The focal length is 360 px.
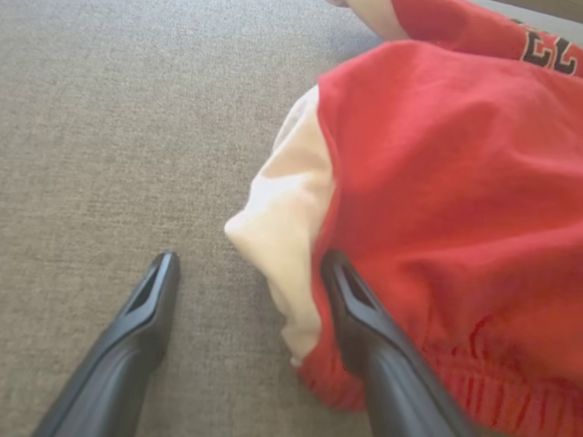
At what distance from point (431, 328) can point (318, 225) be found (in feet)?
0.126

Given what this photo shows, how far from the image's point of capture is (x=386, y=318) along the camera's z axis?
8.1 centimetres

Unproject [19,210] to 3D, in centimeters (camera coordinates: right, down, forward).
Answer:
(-8.0, -0.2, 9.7)

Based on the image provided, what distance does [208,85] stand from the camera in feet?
0.472

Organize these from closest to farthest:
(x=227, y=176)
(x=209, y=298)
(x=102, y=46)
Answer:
(x=209, y=298)
(x=227, y=176)
(x=102, y=46)

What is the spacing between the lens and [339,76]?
3.93 inches

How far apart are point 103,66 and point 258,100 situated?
66 mm

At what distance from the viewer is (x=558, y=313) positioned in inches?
3.46

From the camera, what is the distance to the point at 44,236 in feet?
0.311

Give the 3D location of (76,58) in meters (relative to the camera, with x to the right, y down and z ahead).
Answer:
(-0.089, -0.067, 0.138)

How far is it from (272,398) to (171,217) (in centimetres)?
5.7

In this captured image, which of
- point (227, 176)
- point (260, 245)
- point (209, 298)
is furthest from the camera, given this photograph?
point (227, 176)

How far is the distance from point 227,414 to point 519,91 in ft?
0.384

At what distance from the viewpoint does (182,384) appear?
0.085 m

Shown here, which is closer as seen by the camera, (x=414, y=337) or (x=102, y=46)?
(x=414, y=337)

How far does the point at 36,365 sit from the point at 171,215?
0.051 m

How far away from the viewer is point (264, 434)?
8.5 cm

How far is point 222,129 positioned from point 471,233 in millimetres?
86

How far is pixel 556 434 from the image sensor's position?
95mm

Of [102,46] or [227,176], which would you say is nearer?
[227,176]

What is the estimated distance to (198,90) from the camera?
14.1 cm

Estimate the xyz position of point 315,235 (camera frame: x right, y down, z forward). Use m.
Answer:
(0.005, 0.004, 0.082)

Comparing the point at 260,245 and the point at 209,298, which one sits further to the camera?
the point at 209,298
